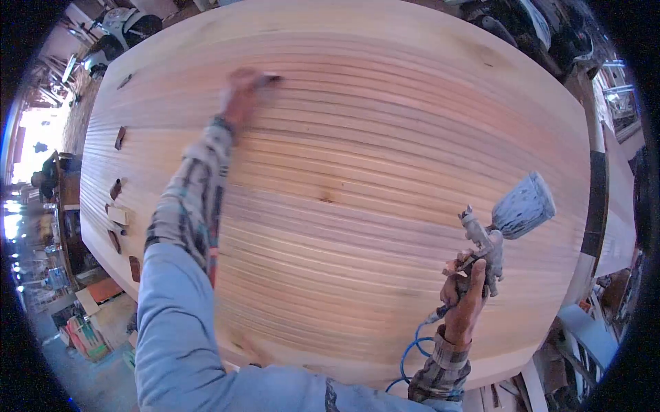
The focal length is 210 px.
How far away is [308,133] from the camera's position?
37.5 centimetres

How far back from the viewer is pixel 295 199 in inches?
15.37

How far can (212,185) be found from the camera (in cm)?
30.3

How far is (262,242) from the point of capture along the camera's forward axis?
1.315ft

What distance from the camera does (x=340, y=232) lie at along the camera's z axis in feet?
1.259

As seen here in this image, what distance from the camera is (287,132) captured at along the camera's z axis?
0.380m

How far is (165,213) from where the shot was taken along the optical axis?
0.753 feet

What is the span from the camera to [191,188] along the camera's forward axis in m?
0.263

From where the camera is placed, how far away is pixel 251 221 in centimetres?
40.3

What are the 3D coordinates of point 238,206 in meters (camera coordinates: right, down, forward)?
(-0.184, 0.013, 0.406)

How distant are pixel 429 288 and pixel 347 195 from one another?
25.4 cm

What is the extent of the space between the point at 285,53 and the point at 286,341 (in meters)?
0.651

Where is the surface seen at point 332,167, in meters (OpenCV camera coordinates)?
(0.009, -0.059, 0.378)

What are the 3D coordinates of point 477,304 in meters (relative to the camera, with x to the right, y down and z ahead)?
(0.222, 0.155, 0.225)
